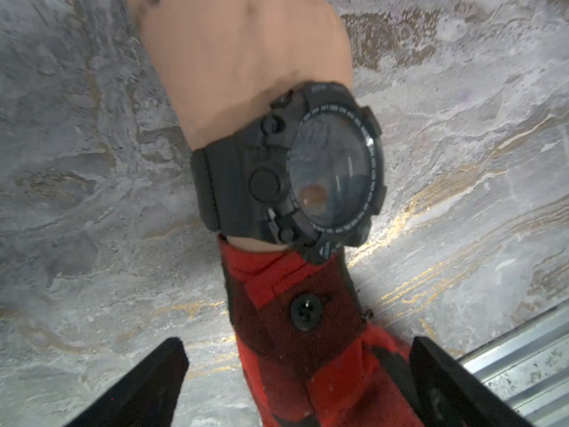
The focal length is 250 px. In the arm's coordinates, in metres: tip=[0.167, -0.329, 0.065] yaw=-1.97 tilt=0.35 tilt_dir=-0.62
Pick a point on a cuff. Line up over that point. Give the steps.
Cuff: pixel (294, 293)
Spot straight below the gripper: (298, 353)
Error right in the image: about -0.002 m
Error up in the image: about 0.023 m
Image right, in the arm's axes = (cos(yaw), sin(yaw)) = (cos(-1.97), sin(-1.97)) = (-0.389, -0.921)
Image up, in the arm's axes = (-sin(yaw), cos(yaw)) = (0.921, -0.389)
Move = error right * image right + error up * image up = -0.002 * (-0.389, -0.921) + 0.023 * (0.921, -0.389) = (0.022, -0.007) m
Goal = tip + move = (0.167, -0.329) + (0.022, -0.007) = (0.189, -0.336) m
Distance to move = sqrt(0.022^2 + (-0.007)^2) = 0.023 m
Already lined up (within 0.02 m)? 0.023 >= 0.02, so no
